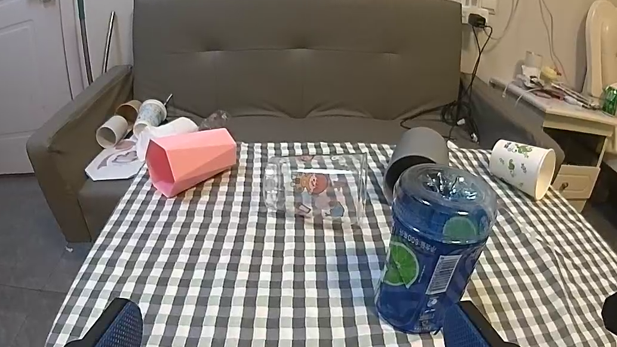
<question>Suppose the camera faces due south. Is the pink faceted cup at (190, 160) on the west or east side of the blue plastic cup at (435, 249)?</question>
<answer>east</answer>
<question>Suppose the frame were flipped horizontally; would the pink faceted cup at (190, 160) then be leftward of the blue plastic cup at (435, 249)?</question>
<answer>no</answer>
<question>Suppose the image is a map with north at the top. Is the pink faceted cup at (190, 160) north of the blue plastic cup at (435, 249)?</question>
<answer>yes</answer>
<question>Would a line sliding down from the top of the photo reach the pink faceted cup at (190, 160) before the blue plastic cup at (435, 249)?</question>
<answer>yes</answer>
